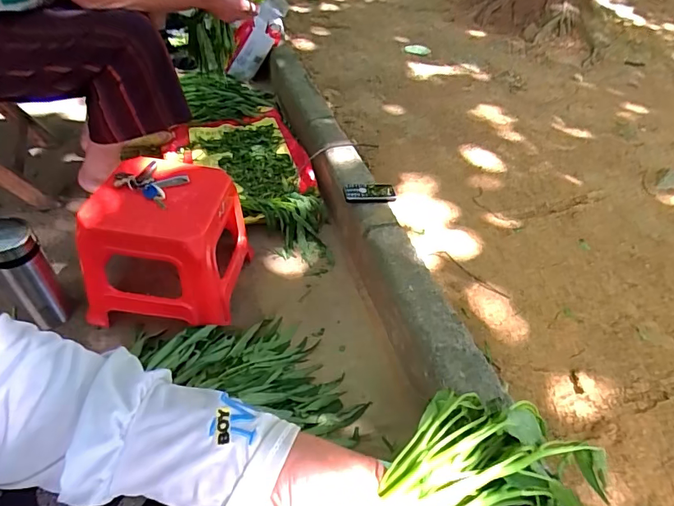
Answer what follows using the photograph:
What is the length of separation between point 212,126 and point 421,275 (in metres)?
0.890

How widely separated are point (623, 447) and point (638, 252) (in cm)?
56.8

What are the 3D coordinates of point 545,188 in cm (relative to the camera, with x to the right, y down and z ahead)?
(60.3, -18.5, 125.5)

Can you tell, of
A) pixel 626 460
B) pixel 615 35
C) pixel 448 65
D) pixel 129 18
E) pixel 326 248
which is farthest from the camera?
pixel 615 35

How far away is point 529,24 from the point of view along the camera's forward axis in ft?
7.101

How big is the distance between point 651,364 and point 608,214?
501 mm

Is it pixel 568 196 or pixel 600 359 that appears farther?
pixel 568 196

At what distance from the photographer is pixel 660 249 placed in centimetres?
110.1

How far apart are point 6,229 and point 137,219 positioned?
21.7cm

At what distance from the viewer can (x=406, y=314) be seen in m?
0.813

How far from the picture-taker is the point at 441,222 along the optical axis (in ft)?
3.593

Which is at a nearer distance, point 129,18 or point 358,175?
point 129,18

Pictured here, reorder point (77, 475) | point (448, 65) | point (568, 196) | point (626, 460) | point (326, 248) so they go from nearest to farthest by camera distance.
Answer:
point (77, 475)
point (626, 460)
point (326, 248)
point (568, 196)
point (448, 65)

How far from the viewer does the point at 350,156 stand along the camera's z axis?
115.0cm

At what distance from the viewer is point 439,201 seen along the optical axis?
115.2cm

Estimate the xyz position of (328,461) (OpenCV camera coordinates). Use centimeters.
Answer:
(-0.5, 12.1, 25.1)

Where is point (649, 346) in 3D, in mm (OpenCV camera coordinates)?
(625, 187, 869)

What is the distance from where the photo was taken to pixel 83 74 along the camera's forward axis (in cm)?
84.5

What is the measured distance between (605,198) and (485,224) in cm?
42.2

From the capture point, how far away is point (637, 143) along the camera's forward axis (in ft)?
4.917

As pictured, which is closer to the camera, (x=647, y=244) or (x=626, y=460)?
(x=626, y=460)

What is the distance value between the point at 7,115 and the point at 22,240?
2.174 feet

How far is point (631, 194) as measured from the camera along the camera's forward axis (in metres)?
1.273
